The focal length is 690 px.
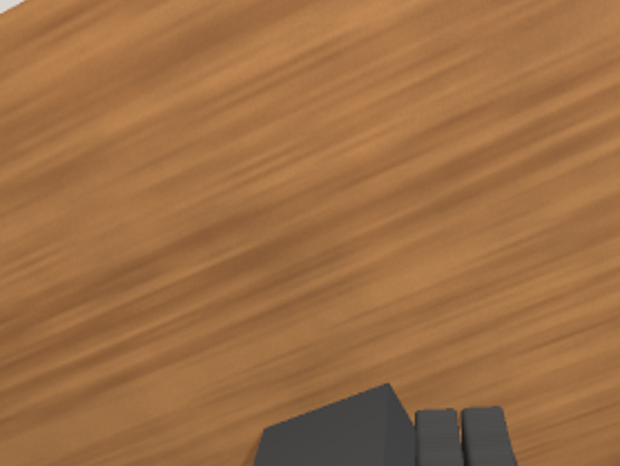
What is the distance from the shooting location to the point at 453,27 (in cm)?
18.2

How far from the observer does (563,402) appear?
22.8cm

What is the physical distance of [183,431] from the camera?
0.839ft

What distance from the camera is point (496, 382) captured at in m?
0.228

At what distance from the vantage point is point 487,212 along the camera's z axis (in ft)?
0.666

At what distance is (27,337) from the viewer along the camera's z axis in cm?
24.7
